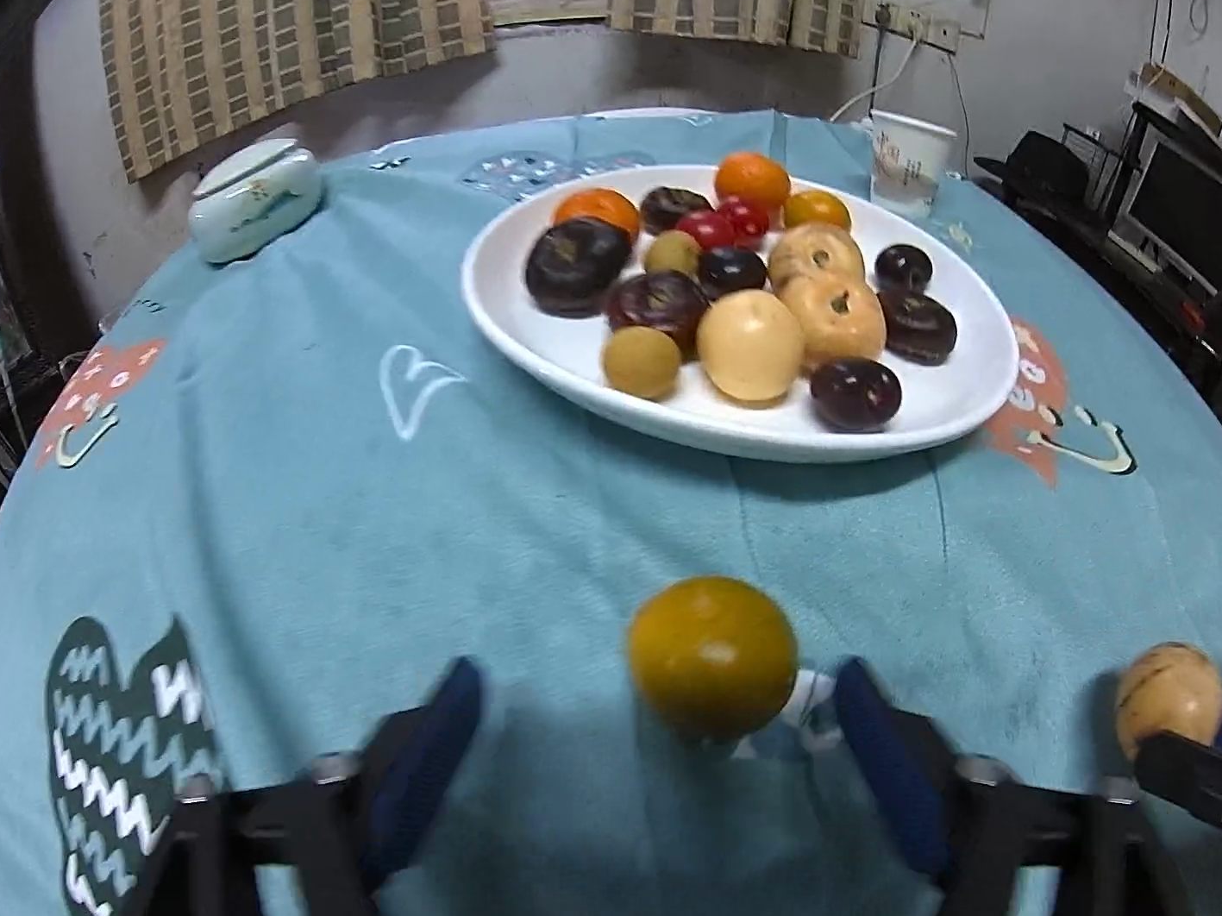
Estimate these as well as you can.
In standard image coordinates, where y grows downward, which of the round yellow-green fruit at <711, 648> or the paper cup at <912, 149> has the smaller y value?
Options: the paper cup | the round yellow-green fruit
the paper cup
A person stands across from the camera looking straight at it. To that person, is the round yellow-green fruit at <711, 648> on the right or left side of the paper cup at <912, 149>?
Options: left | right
right
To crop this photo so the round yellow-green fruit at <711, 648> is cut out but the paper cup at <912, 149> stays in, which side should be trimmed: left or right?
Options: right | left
left
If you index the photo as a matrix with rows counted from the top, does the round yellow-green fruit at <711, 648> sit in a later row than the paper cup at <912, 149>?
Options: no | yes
yes
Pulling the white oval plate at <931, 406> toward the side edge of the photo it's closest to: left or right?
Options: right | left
right
